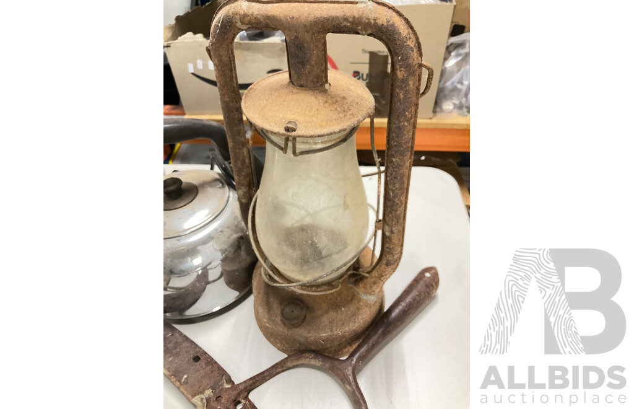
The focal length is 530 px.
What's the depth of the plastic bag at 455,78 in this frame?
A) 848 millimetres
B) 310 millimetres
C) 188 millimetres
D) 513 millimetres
A)
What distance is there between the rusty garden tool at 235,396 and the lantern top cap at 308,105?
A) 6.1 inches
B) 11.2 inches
B)
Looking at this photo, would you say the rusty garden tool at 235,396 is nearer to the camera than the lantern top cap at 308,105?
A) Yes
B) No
B)
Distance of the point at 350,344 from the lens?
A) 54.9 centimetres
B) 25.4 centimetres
A)
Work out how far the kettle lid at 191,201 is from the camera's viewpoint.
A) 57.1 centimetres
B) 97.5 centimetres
A)
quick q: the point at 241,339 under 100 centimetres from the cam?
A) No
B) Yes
B)
